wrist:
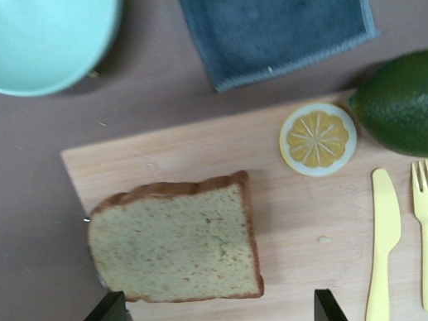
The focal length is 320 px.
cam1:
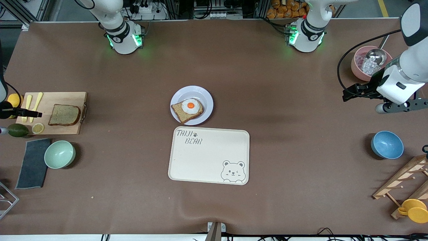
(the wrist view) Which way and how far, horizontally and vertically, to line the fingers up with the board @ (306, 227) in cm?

That's 6.8cm right and 0.3cm up.

